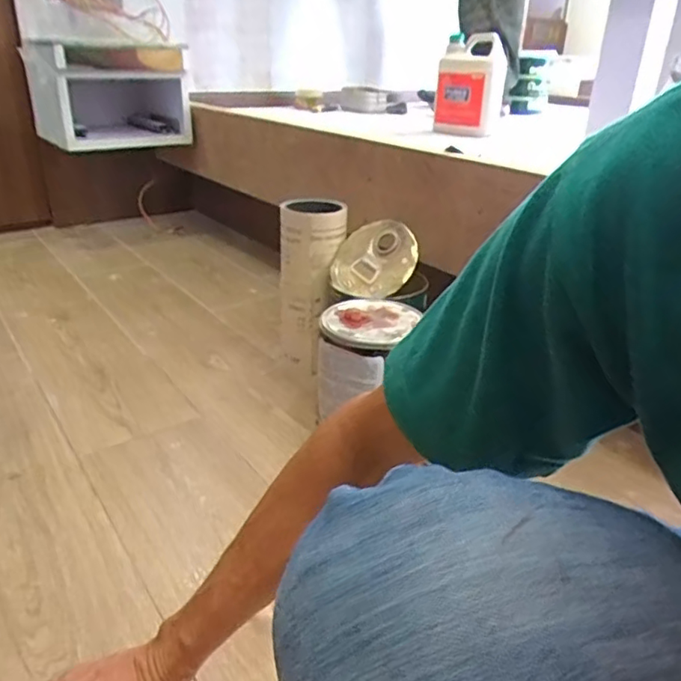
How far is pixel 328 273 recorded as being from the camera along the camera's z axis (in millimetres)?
1051

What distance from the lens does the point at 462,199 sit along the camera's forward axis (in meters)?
1.036

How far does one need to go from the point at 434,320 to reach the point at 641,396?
126mm

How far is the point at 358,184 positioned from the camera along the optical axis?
1.160 m

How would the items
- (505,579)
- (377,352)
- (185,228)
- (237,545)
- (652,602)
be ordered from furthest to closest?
(185,228)
(377,352)
(237,545)
(652,602)
(505,579)

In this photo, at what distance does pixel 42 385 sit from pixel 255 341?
0.421 meters

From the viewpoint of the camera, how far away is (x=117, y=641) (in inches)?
23.85

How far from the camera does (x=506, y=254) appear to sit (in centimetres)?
27.5

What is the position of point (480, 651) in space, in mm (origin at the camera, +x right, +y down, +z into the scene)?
(36, 80, 150)

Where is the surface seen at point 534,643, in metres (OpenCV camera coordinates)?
(0.051, 0.079, 0.153)

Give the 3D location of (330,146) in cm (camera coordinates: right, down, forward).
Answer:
(-2.2, -41.6, 124.9)

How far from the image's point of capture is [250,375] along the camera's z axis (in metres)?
1.109

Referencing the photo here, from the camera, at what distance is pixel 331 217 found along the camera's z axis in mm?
1009

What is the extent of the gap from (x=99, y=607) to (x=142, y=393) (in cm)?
46.1

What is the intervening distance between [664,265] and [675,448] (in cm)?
8.3

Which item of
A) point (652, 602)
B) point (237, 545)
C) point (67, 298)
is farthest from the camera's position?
point (67, 298)

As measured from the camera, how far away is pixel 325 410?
84.4cm

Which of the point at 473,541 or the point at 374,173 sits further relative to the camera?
the point at 374,173

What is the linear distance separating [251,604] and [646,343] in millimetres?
364

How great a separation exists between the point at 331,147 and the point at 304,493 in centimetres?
95.6

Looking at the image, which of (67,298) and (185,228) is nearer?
(67,298)

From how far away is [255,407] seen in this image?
1.000 metres

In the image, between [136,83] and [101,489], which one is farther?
[136,83]
